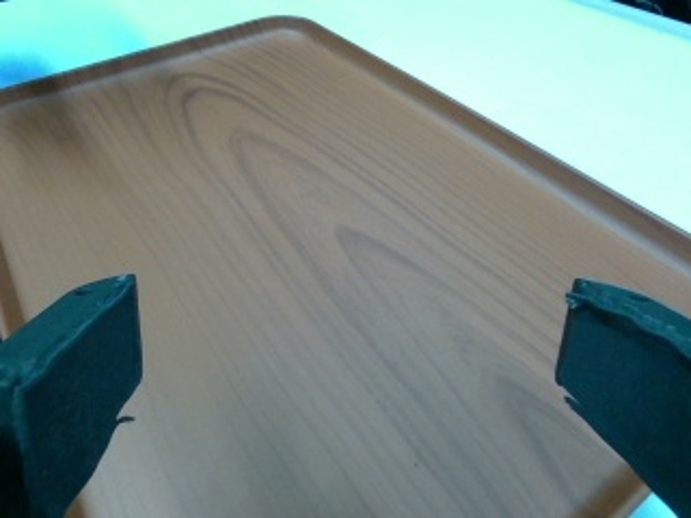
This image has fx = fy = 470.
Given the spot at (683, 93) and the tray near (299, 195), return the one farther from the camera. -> the spot at (683, 93)
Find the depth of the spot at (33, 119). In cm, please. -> 29.2 centimetres
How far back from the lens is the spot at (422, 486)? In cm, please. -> 15.3 centimetres
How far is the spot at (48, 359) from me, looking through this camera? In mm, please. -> 59 millimetres
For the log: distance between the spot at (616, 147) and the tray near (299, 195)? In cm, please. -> 19.0 centimetres
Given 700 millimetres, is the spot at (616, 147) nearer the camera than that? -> yep
